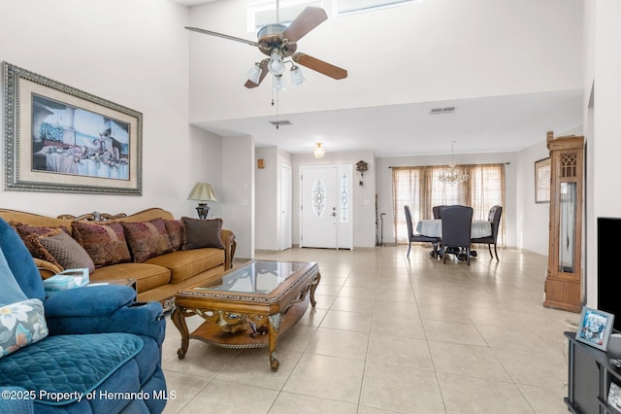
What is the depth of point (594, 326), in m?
1.20
